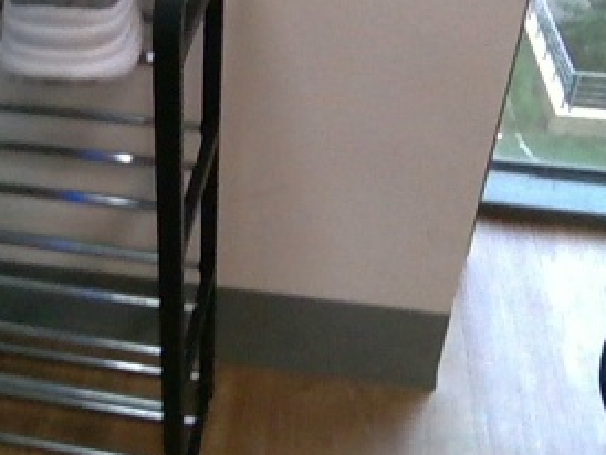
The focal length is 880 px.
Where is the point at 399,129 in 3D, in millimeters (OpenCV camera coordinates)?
(77, -81, 737)

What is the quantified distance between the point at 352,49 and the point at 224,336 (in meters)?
0.377

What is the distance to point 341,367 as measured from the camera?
3.126ft

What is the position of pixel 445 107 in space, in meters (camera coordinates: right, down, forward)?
(0.113, -0.098, 0.727)

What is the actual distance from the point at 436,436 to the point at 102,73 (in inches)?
22.83

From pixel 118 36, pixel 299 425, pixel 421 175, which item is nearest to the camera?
pixel 118 36

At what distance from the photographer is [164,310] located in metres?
0.626

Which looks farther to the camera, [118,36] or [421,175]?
[421,175]

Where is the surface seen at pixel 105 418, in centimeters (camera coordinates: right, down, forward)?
(-21.1, 20.3, 93.8)

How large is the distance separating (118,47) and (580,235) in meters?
0.865

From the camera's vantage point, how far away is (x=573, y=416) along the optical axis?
1.005 meters

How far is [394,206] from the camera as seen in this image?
0.775m

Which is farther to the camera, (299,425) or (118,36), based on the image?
(299,425)

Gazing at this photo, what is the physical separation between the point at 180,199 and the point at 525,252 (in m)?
0.761

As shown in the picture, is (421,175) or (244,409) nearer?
(421,175)

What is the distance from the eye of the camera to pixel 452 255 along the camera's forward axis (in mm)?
799

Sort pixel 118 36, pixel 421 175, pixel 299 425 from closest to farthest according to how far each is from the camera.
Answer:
pixel 118 36
pixel 421 175
pixel 299 425

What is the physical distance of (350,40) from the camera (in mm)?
694

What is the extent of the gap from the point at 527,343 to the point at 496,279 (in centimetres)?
10.8

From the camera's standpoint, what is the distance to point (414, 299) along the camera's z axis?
2.711 ft

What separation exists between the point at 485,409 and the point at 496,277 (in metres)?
0.220

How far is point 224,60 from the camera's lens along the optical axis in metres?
0.699

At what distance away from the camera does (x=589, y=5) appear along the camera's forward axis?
1208mm
